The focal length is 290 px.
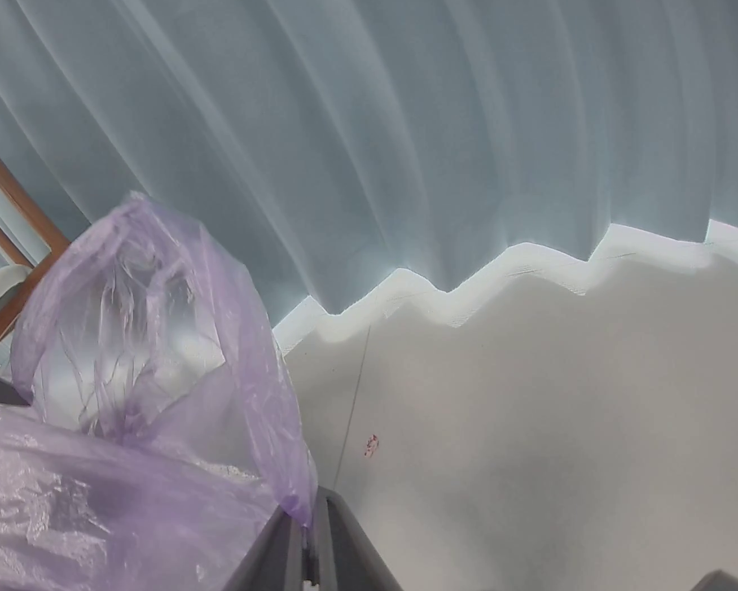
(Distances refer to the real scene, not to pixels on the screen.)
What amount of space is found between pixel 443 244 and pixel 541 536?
0.371 metres

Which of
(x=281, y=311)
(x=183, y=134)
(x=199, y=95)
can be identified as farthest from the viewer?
(x=281, y=311)

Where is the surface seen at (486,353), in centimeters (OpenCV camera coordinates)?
(15.5, 7.0, 37.0)

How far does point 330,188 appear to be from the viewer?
0.452 metres

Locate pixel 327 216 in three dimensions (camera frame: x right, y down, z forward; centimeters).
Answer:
(-6.3, -12.7, 46.5)

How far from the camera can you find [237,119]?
0.353 metres

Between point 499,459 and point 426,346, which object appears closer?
point 499,459

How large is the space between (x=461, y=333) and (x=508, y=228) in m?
0.207

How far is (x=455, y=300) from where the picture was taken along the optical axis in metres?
0.475

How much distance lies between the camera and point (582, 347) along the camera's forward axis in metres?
0.321

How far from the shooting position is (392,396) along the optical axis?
0.380 m

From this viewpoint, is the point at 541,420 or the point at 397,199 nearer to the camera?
the point at 541,420

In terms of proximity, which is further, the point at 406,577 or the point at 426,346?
the point at 426,346

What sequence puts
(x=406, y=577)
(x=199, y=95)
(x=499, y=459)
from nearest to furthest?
1. (x=406, y=577)
2. (x=499, y=459)
3. (x=199, y=95)

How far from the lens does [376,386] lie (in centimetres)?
40.4

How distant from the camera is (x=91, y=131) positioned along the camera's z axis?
0.382 metres

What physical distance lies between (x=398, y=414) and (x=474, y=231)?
0.294m

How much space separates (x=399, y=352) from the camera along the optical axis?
44.3cm

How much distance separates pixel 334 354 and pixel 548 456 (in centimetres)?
35.2

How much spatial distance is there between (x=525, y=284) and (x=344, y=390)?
32.5 cm

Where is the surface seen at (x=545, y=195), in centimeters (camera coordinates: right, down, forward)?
(26.5, -15.4, 41.3)

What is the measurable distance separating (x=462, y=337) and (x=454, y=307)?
71mm

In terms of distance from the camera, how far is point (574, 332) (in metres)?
0.342
